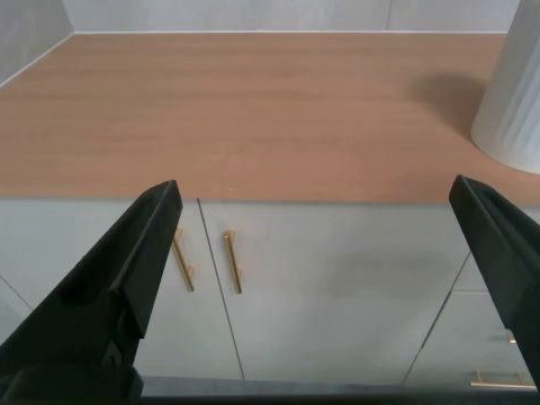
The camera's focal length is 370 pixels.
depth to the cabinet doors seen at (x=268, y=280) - 24.2 in
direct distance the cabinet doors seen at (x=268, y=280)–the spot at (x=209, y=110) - 11.8 in
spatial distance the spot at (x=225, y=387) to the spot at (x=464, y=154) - 34.8 in
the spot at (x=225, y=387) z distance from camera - 40.3 in
